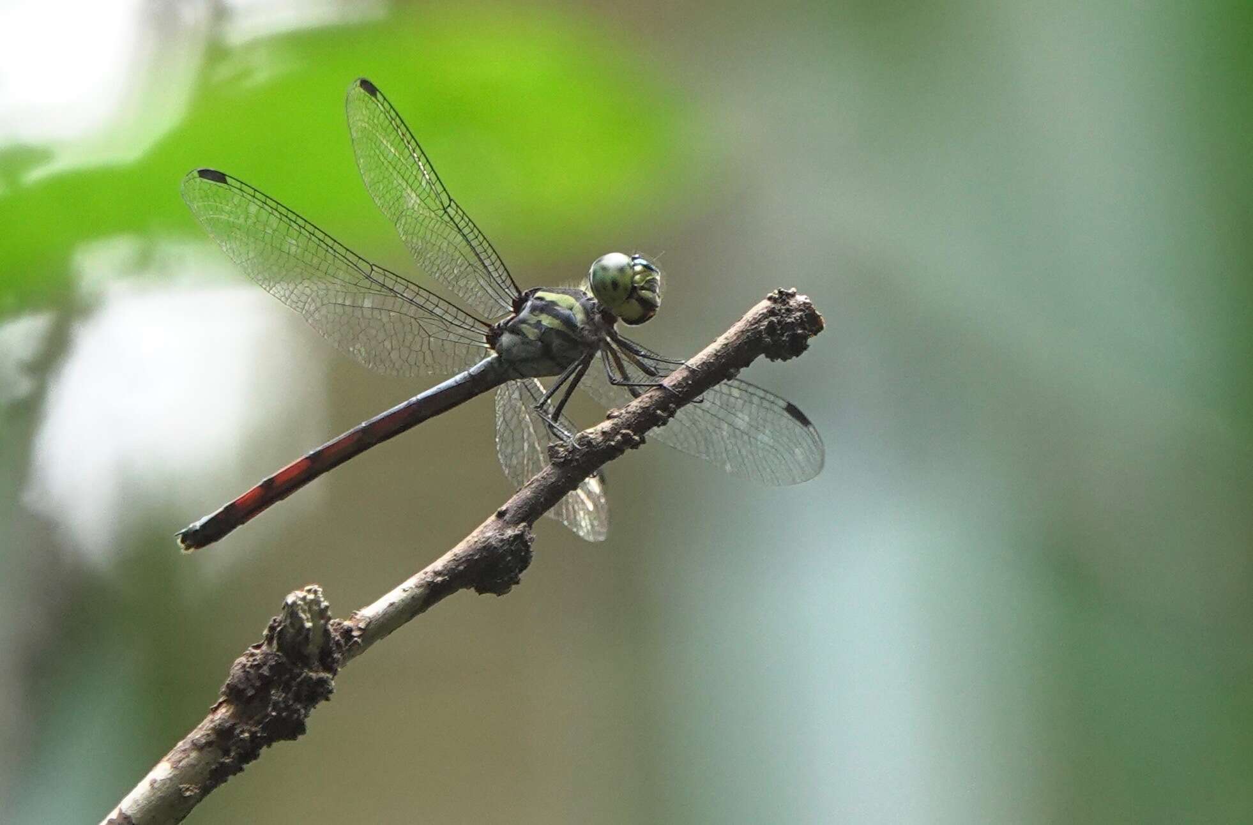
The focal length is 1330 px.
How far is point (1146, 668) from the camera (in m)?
0.136
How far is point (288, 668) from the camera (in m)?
0.063
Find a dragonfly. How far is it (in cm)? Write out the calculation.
Pixel: (472, 333)
Edge pixels: (182, 193), (819, 469)
Size in pixels = sqrt((819 - 182)^2 + (469 - 193)^2) = 694 px
Actual size ≈ 5.2 cm
Distance from the camera = focal length * actual size / size in pixels = 1330 * 5.2 / 694 = 10.0 cm
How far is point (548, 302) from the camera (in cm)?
9.8
